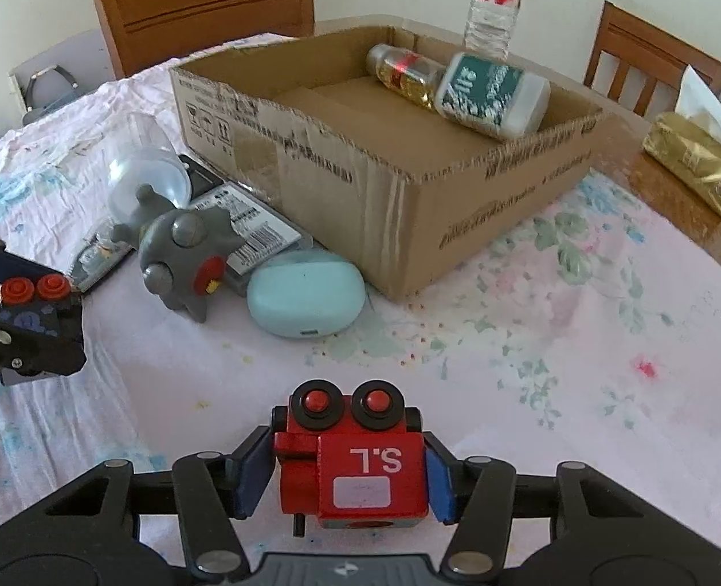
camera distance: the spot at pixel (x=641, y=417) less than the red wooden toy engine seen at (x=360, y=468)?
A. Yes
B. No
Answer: B. No
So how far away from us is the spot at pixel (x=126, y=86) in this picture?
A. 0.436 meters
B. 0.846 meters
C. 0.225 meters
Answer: A. 0.436 meters
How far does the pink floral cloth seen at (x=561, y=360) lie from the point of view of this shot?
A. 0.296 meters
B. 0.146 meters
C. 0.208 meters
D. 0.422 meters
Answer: C. 0.208 meters
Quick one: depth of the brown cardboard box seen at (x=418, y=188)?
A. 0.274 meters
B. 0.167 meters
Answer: B. 0.167 meters
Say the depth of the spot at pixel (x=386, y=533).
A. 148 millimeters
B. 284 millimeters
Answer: A. 148 millimeters
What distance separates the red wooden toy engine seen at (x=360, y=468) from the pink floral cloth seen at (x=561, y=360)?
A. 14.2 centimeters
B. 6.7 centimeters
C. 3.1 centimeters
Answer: A. 14.2 centimeters
